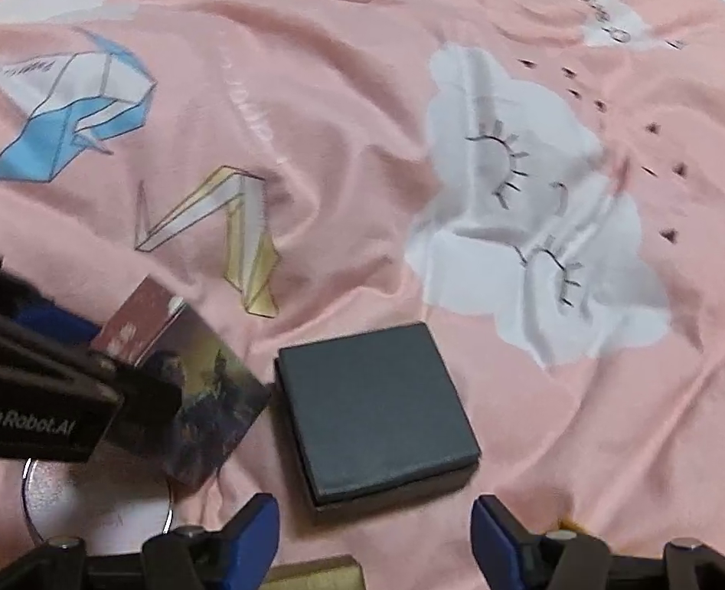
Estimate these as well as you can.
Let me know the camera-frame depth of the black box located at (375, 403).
0.240 m, roughly.
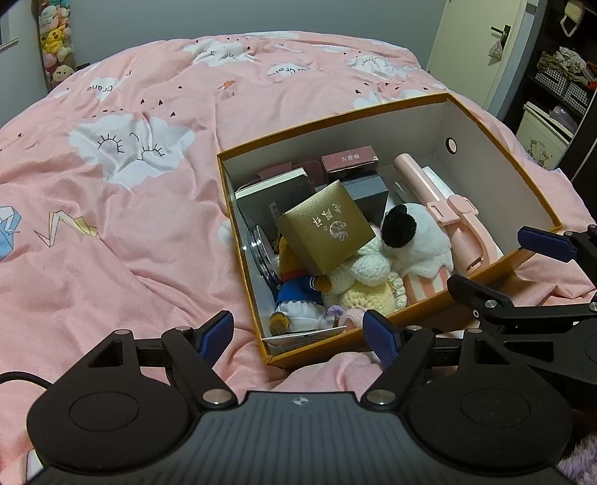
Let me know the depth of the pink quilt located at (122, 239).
0.293 m, roughly.
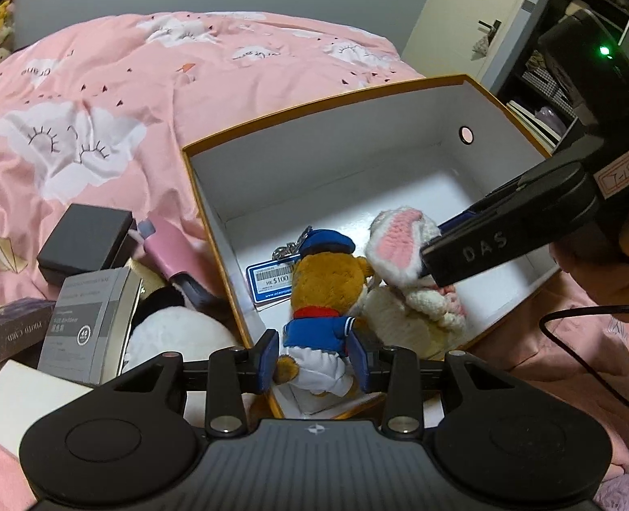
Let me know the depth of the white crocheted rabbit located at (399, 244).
0.160 m, roughly.
